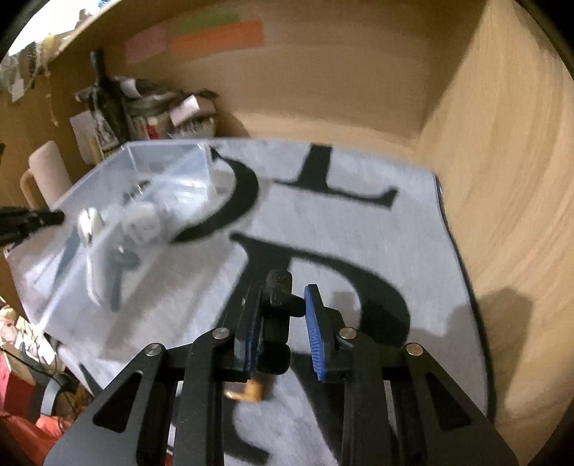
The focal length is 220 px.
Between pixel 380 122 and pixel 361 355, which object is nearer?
pixel 361 355

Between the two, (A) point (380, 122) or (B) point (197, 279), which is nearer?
(B) point (197, 279)

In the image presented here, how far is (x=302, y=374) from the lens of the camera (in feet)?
0.43

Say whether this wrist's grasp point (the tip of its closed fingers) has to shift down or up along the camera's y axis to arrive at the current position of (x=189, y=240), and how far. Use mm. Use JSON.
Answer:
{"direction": "up", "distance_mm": 34}

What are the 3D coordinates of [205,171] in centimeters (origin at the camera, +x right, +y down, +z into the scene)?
(-9.4, -8.4, 25.8)

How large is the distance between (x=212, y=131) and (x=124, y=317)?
15.12 inches

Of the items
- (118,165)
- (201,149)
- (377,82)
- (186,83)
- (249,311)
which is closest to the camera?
(249,311)

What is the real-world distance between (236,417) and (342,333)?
0.333 feet

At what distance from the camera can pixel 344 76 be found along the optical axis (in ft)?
1.04

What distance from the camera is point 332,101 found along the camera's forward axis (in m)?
0.36

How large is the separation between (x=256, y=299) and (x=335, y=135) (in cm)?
40.7

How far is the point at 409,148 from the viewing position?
37.0cm

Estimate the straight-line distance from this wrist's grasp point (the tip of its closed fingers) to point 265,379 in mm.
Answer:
60

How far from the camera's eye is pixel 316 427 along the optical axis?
10.3 centimetres

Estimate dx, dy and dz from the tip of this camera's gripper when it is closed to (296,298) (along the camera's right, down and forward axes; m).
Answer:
(0.007, -0.004, -0.011)

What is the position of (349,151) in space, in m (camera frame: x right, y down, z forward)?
(0.119, -0.150, 0.351)

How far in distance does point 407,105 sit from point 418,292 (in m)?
0.35

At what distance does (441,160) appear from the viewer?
255 millimetres

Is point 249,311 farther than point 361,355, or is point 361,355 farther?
point 249,311

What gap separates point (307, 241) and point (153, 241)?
0.558ft

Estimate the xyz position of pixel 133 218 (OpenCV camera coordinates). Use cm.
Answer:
(-13.1, -1.8, 16.5)

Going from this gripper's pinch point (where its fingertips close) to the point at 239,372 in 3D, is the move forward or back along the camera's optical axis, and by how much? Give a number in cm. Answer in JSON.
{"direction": "back", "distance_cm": 6.6}

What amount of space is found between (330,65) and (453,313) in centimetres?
42.3

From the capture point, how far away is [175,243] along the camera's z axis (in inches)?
8.71

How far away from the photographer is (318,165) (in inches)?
12.97

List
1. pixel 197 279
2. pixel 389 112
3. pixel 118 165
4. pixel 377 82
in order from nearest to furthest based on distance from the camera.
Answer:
pixel 197 279, pixel 118 165, pixel 377 82, pixel 389 112

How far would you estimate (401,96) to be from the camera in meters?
0.30
